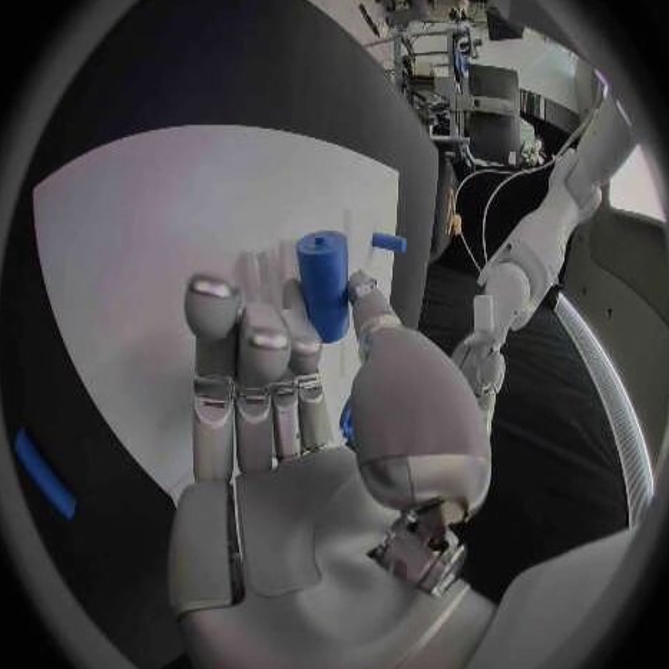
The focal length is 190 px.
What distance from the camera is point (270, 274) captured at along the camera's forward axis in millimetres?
134

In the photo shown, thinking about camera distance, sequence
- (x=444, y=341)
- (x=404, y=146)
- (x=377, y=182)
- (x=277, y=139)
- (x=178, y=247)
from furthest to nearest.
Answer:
(x=444, y=341)
(x=404, y=146)
(x=377, y=182)
(x=277, y=139)
(x=178, y=247)

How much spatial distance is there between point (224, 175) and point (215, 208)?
0.017 m

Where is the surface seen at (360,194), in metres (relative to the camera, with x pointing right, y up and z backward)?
(0.030, 0.129, -0.198)

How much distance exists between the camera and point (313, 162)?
0.136 metres

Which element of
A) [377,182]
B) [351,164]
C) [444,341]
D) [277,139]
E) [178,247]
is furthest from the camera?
[444,341]

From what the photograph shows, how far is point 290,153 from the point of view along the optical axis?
0.384 feet

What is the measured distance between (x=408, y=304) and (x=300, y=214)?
1.446 feet

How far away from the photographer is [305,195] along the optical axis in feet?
0.459

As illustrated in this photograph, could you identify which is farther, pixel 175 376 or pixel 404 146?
pixel 404 146

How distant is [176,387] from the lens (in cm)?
9.4

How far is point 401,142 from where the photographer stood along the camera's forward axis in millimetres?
262

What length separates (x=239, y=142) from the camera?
3.44 inches

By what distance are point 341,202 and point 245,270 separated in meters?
0.113

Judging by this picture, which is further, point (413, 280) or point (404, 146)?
point (413, 280)

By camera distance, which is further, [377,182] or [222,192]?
[377,182]

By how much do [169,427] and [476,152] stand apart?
152.8 centimetres

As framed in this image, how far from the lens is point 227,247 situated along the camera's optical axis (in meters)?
0.103

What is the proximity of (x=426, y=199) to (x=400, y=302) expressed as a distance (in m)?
0.255

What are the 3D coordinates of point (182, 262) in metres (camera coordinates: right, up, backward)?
(-0.083, 0.032, -0.084)

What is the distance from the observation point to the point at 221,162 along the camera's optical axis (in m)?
0.083

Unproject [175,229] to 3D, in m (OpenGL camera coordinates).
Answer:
(-0.084, 0.045, -0.075)

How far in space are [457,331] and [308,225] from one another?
1671 millimetres
